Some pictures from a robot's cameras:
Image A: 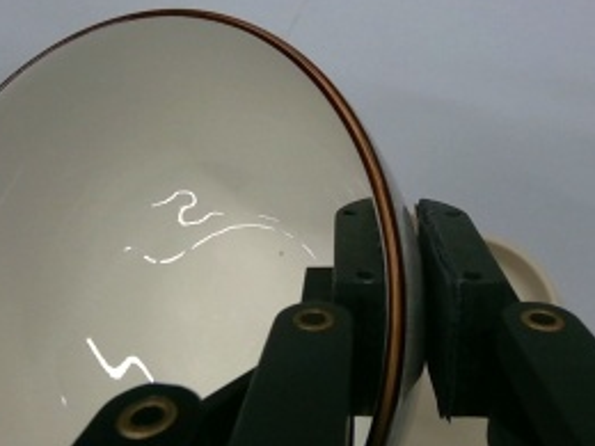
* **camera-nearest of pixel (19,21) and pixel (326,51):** pixel (326,51)
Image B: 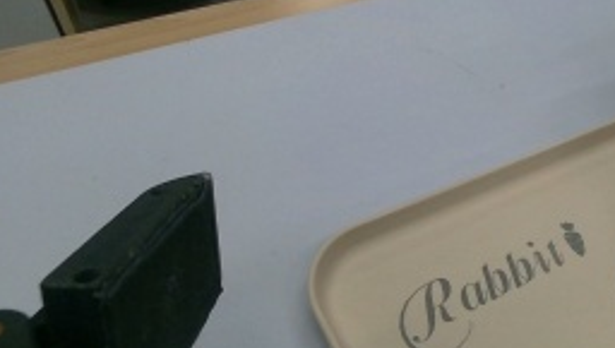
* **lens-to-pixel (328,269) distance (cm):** 23
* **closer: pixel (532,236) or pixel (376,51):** pixel (532,236)
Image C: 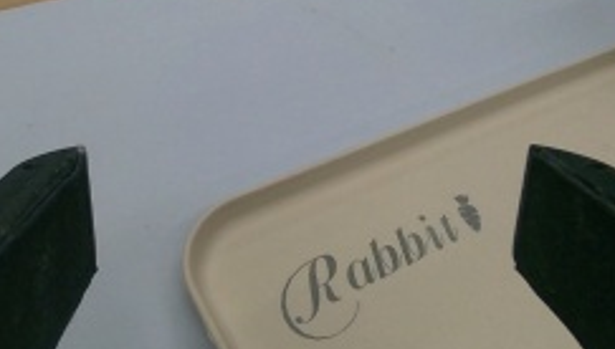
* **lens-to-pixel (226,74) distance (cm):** 31
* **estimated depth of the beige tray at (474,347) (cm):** 21
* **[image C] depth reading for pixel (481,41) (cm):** 35
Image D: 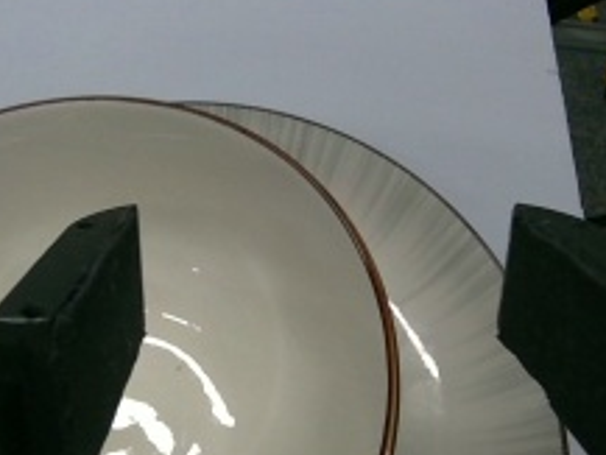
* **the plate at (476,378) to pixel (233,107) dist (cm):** 10
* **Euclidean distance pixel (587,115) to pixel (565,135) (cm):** 102
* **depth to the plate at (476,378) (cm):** 16
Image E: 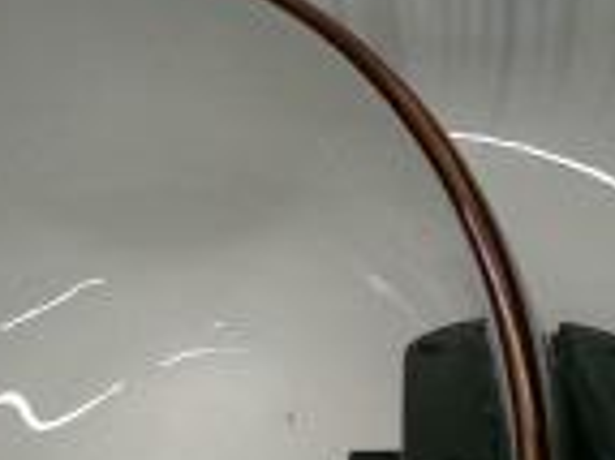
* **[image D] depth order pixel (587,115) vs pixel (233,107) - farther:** pixel (587,115)
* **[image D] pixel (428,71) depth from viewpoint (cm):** 24
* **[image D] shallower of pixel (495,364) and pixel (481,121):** pixel (495,364)
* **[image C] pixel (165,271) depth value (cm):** 22
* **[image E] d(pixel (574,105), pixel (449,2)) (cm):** 3
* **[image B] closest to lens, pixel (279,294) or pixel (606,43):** pixel (279,294)
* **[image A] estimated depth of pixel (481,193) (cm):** 21
